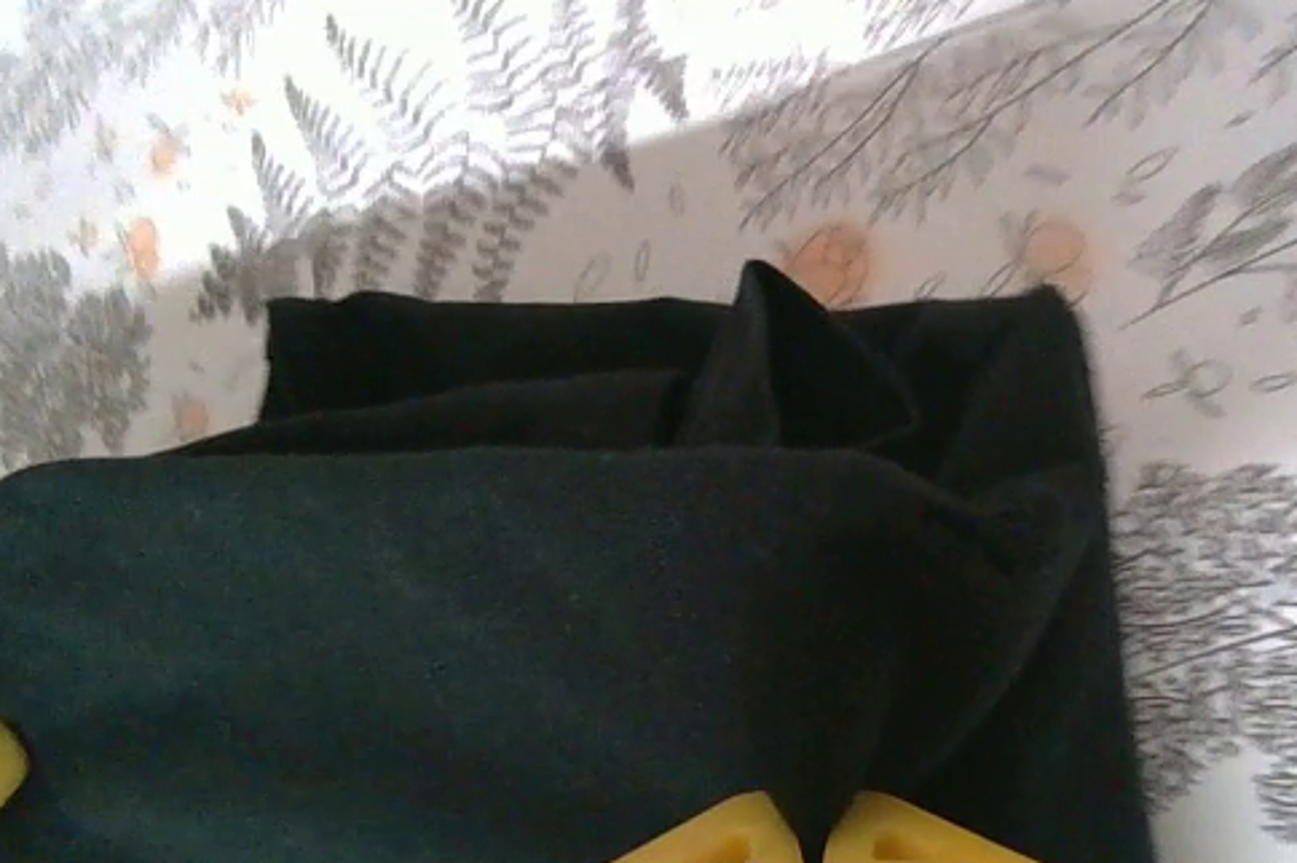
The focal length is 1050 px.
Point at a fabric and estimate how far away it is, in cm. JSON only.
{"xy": [1274, 84], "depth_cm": 17.9}
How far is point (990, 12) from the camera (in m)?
0.202
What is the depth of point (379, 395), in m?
0.239
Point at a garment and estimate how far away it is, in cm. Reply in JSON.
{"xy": [314, 682], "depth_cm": 17.1}
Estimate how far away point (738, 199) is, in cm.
21.9
